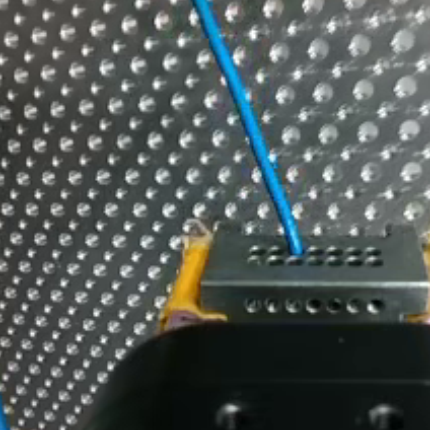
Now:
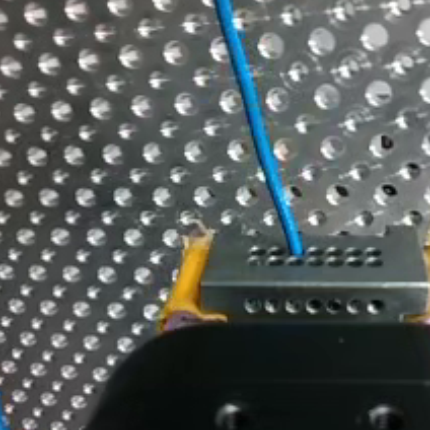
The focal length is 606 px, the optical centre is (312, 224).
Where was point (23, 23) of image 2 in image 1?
[159, 212]
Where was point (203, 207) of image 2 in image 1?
hidden
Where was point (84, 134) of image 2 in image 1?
hidden
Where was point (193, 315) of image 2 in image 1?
on the gripper
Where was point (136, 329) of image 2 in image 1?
hidden
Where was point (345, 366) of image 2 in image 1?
on the gripper
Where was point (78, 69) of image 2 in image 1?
hidden
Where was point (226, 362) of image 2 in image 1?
on the gripper
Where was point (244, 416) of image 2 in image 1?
on the gripper
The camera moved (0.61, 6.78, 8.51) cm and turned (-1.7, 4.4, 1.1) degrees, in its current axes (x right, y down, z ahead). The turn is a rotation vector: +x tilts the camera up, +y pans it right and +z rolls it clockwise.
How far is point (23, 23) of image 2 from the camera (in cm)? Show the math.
In image 1: (159, 212)
Lens distortion: small
With the camera's turn undone = (159, 212) rotated by (1.7, -4.4, -1.1) degrees = (108, 197)
Disparity in y = 197 - 23 = 174 px
Pixels from centre = 197 - 224 = -27 px
Depth = (focal length * move down - pixels from centre * move ahead) / disparity = (606 * 6.78 - (-27) * 8.51) / 174 = (4108.68 - (-229.77)) / 174 = 4338.45 / 174 = 24.9 cm
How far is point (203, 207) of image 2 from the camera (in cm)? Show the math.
In image 1: hidden, so can't triangulate
Estimated depth ~ 26.4 cm
